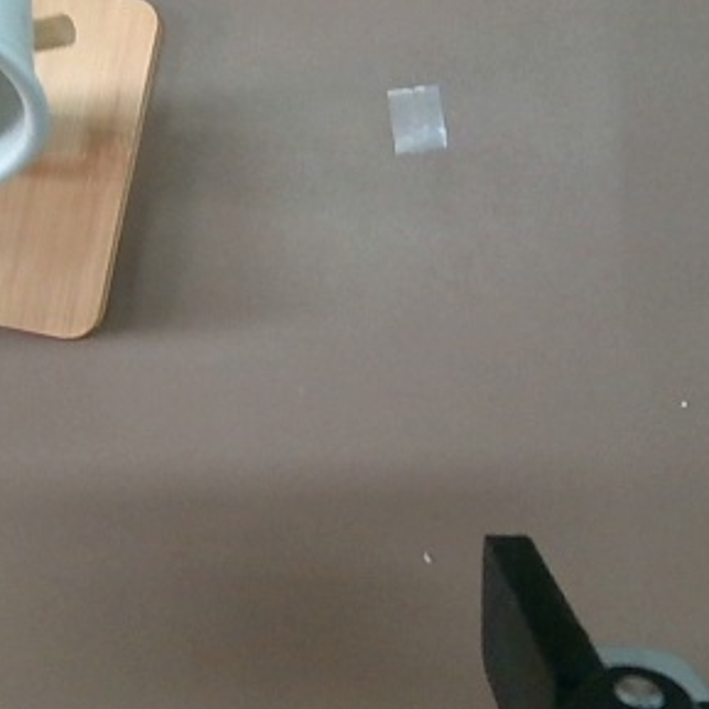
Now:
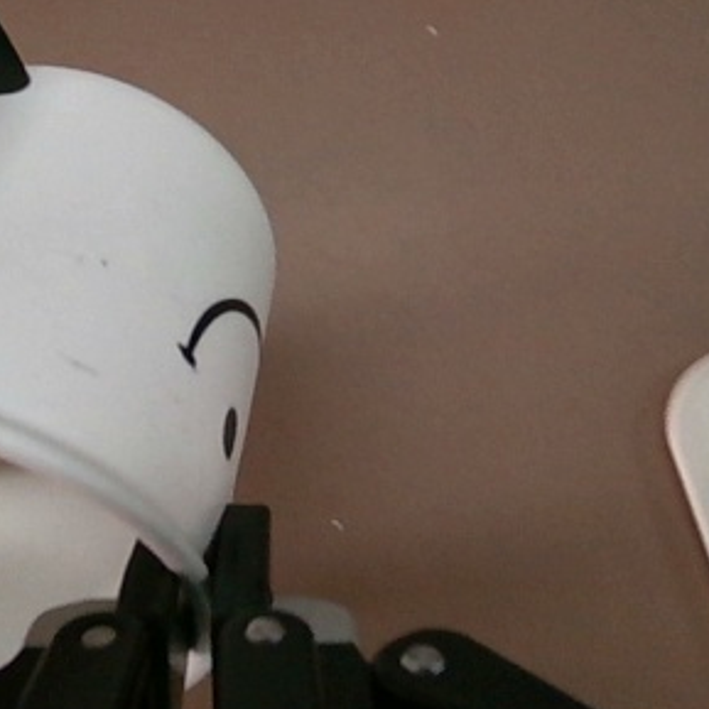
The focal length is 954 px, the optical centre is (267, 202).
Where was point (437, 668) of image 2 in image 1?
on the gripper
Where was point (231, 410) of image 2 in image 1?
moved
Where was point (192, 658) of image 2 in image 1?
on the gripper
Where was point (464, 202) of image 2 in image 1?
out of view
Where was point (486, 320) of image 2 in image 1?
out of view
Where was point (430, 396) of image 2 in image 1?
out of view
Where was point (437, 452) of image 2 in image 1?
out of view
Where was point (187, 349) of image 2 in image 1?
moved
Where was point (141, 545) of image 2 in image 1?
on the gripper
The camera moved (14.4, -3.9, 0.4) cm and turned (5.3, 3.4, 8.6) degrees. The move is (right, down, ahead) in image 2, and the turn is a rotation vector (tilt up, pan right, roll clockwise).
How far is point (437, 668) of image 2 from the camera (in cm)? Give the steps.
Same point in image 1: it moves with the camera, so can't triangulate
Depth by eye ≈ 10.7 cm
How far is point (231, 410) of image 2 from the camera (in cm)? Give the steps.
Same point in image 1: it moved, so can't triangulate
Depth by eye ≈ 15.5 cm
